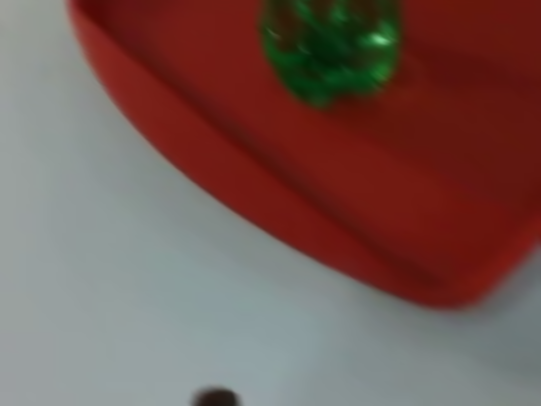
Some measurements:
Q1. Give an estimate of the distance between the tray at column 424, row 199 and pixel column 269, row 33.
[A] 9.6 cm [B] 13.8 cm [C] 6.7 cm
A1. A

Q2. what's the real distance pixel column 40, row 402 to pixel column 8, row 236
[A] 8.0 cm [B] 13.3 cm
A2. A

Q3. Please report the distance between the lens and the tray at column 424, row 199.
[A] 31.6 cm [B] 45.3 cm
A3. A

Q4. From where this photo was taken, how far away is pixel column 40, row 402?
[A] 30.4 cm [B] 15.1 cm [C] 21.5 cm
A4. A

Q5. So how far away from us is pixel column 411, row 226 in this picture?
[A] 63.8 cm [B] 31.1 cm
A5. B

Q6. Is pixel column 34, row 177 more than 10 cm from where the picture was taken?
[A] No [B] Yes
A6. B

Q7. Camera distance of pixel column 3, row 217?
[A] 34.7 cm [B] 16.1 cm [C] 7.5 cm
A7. A

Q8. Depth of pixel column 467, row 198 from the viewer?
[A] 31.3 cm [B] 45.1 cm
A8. A

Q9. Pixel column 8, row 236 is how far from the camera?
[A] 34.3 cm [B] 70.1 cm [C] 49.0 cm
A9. A

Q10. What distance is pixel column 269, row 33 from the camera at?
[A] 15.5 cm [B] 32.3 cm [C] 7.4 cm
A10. B

